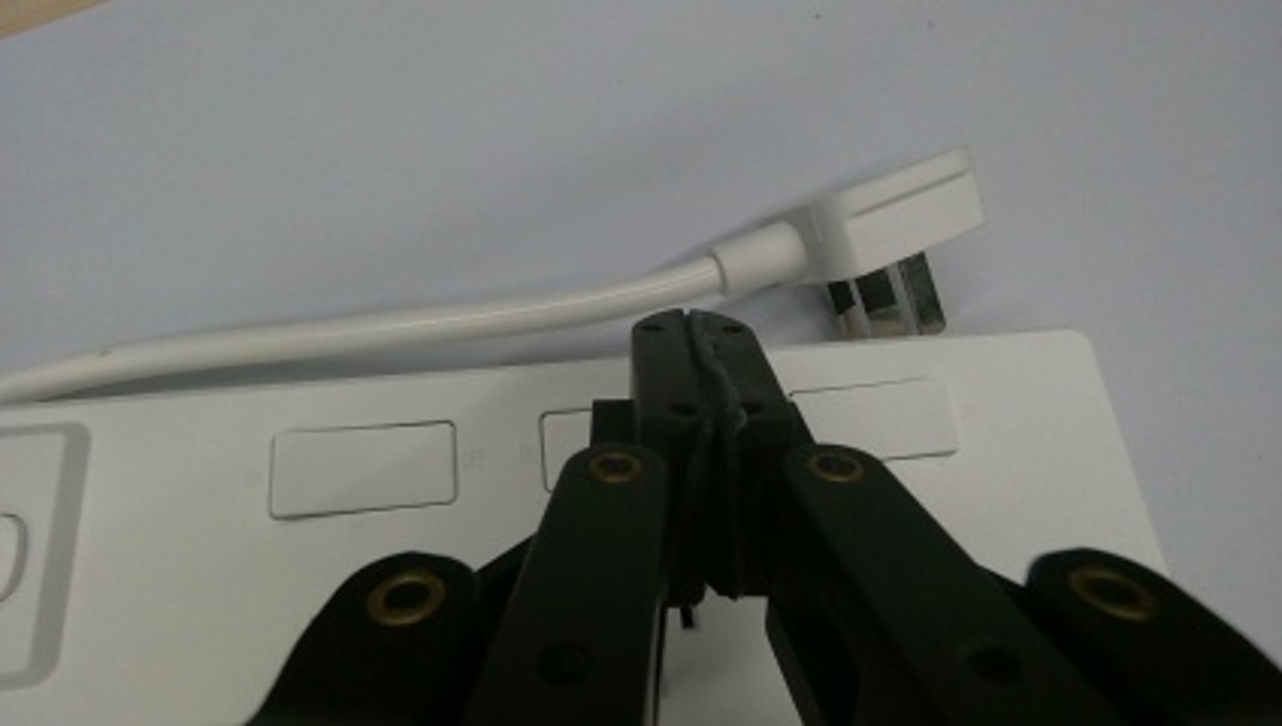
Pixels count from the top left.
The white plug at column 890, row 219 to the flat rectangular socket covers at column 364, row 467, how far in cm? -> 10.3 cm
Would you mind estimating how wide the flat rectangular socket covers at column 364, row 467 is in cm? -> 1.3 cm
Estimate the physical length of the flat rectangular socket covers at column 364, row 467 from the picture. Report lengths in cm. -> 2.9 cm
